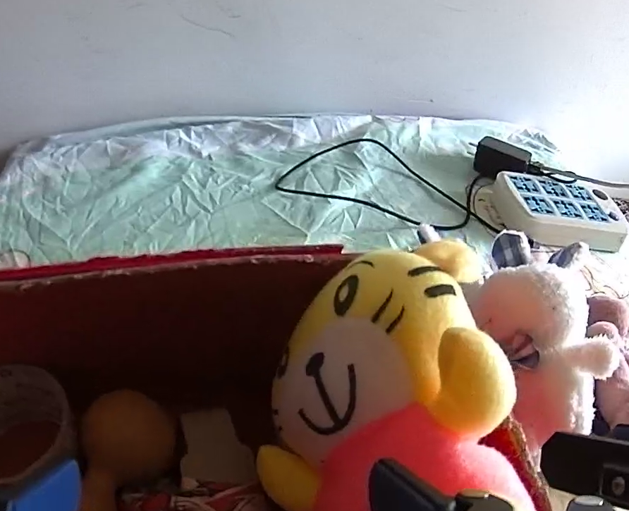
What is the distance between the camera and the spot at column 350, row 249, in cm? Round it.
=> Around 48 centimeters
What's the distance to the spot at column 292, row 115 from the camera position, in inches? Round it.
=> Around 26 inches
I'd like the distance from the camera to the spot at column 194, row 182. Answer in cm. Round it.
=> Around 54 centimeters
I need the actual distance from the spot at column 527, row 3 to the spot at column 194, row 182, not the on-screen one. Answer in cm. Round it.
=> Around 52 centimeters
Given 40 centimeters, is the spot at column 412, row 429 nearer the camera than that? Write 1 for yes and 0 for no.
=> 1
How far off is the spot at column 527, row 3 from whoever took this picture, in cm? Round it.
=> Around 63 centimeters
